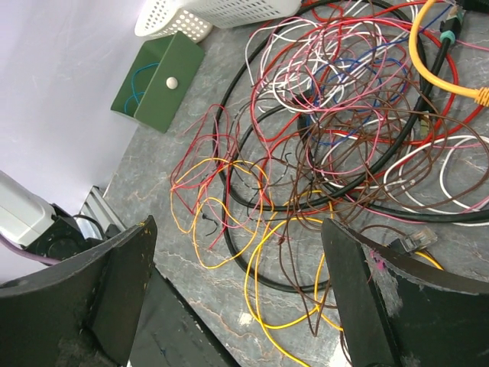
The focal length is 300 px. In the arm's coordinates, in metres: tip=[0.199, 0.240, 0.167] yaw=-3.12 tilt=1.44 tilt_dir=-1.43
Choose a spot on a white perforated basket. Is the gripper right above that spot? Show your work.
White perforated basket: pixel (221, 13)
Where the gripper would land: (360, 276)
Error right in the picture ≈ -0.111 m
Error up in the picture ≈ 0.417 m
Picture right, in the arm's axes = (cos(yaw), sin(yaw)) = (cos(-3.12), sin(-3.12)) = (-1.000, -0.022)
Picture up, in the arm's axes = (-sin(yaw), cos(yaw)) = (0.022, -1.000)
Move = error right × picture right + error up × picture up = -0.111 × (-1.000, -0.022) + 0.417 × (0.022, -1.000) = (0.120, -0.415) m
New position = tip + move = (0.199, 0.240) + (0.120, -0.415) = (0.319, -0.175) m
Distance to move = √(0.120² + (-0.415)²) = 0.432 m
Lined up (within 0.02 m)? 0.432 ≥ 0.02, so no
